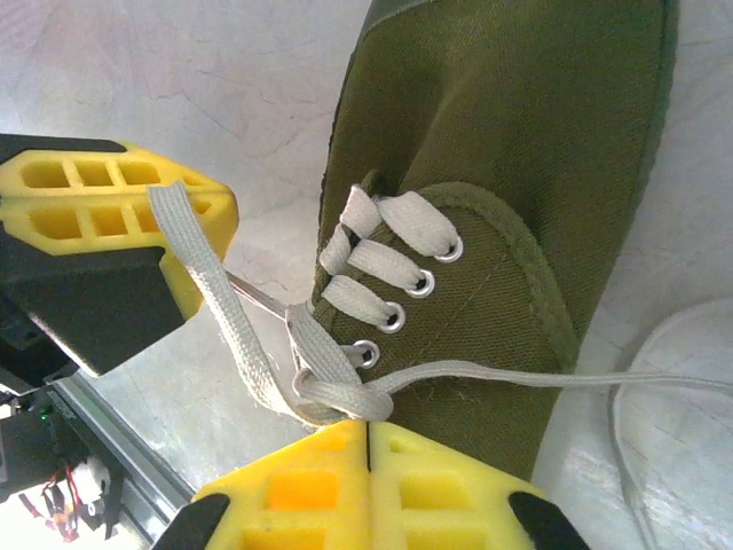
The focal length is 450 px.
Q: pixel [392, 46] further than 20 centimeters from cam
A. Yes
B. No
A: B. No
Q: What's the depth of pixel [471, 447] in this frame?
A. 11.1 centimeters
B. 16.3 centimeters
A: A. 11.1 centimeters
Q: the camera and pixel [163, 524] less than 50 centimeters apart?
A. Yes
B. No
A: A. Yes
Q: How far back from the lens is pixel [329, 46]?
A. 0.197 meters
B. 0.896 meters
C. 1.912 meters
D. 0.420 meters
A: A. 0.197 meters
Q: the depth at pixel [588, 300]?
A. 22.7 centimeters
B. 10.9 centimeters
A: B. 10.9 centimeters
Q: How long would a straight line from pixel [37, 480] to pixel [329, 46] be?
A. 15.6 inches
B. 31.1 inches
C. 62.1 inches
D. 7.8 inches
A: A. 15.6 inches
